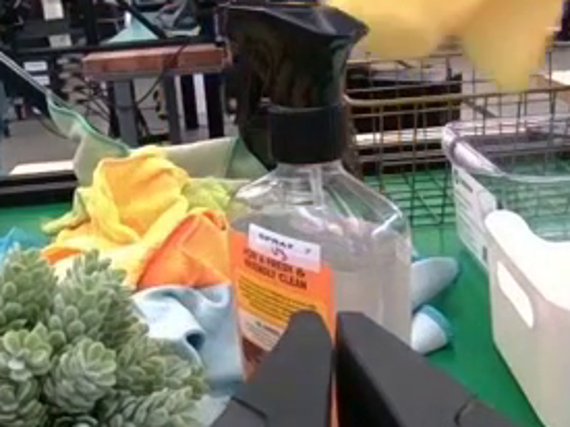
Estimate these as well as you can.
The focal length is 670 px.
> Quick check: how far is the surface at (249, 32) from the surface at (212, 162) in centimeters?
47.1
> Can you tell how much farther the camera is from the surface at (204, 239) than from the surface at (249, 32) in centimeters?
20.5
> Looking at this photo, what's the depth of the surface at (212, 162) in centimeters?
74.0
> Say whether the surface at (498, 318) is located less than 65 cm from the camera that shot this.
yes
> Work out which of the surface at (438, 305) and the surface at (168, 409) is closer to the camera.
surface at (168, 409)
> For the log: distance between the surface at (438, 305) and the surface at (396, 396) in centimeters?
42.4
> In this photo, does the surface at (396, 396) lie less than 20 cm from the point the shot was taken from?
yes
